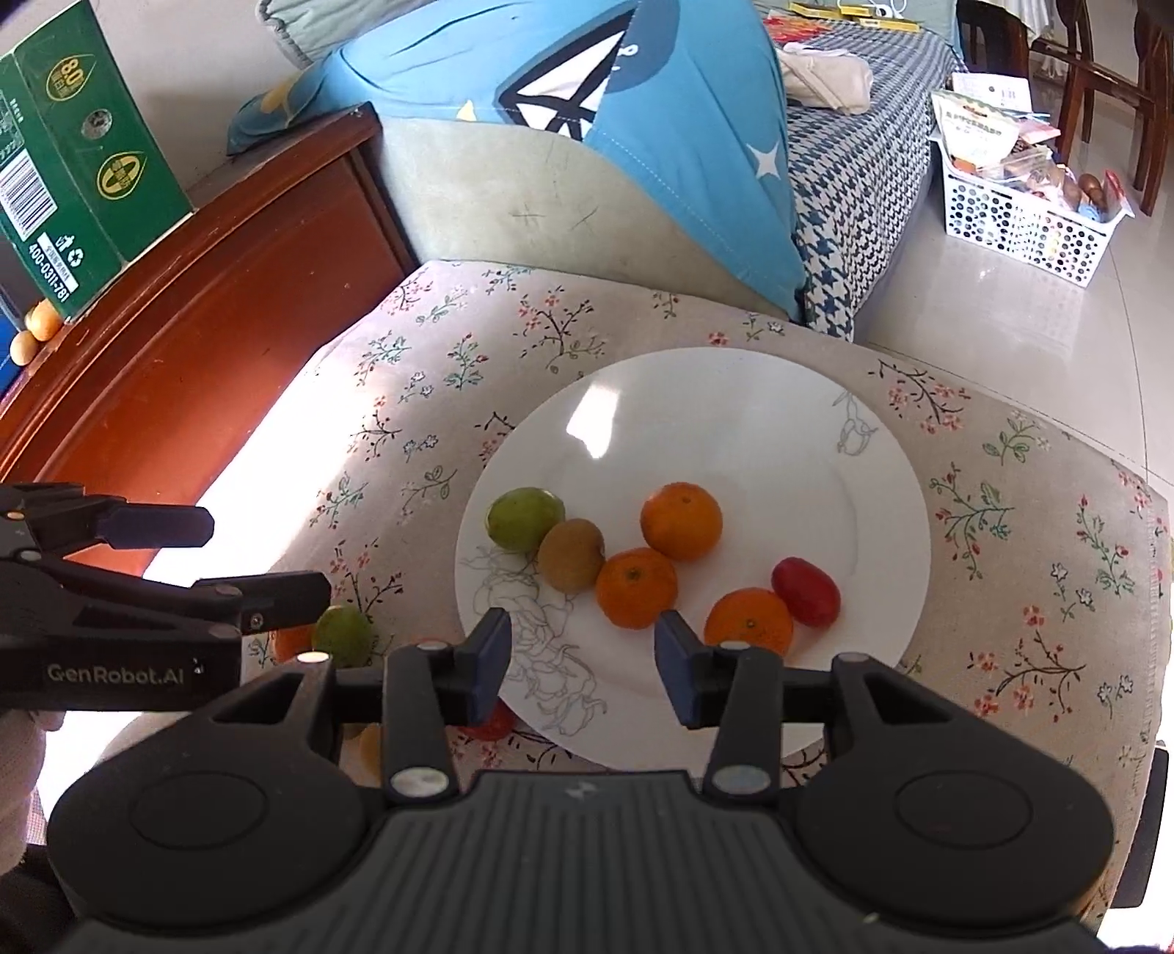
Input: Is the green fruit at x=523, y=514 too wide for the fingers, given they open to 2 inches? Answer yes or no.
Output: no
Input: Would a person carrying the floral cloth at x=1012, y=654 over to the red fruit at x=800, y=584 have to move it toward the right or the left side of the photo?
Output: left
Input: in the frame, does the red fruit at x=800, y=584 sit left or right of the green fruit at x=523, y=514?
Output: right
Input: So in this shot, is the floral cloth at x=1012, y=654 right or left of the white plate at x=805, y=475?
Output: right
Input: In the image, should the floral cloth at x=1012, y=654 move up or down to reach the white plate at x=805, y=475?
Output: up
